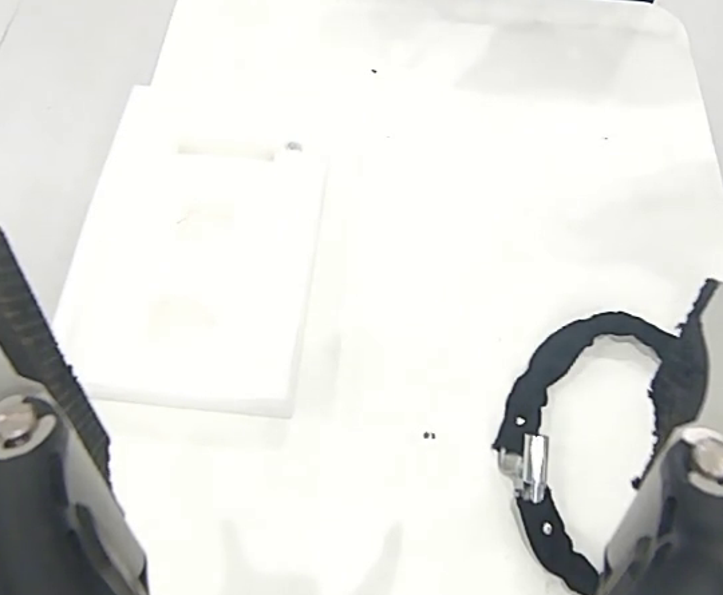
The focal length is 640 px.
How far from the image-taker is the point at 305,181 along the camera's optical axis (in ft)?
1.915

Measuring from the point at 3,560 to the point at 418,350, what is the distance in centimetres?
48.7

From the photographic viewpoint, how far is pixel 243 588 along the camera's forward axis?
0.474 meters

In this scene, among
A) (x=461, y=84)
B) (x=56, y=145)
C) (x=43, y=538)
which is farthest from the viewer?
(x=56, y=145)

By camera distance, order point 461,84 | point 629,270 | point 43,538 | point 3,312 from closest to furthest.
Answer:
point 43,538 → point 3,312 → point 629,270 → point 461,84

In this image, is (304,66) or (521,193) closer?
(521,193)

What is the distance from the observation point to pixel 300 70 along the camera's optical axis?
0.685 m

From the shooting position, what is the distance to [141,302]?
1.739ft

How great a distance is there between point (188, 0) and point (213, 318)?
0.428 meters

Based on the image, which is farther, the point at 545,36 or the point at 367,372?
the point at 545,36

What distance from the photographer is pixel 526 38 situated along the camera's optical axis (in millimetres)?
710

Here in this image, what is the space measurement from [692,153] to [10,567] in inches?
27.89

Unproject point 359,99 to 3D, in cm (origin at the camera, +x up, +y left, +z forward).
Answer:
(21.1, 0.2, 67.0)

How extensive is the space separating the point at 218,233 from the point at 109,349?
134 mm

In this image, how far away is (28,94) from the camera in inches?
55.93

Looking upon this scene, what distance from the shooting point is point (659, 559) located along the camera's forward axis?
76 mm

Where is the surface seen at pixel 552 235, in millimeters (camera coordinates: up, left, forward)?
(58, -181, 602)

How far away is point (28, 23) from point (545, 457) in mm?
1614

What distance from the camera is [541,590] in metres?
0.475

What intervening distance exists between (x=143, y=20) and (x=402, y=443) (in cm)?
139.8

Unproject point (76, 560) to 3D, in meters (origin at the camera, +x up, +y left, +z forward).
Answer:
(-0.031, 0.033, 0.076)

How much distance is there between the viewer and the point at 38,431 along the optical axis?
8.8cm
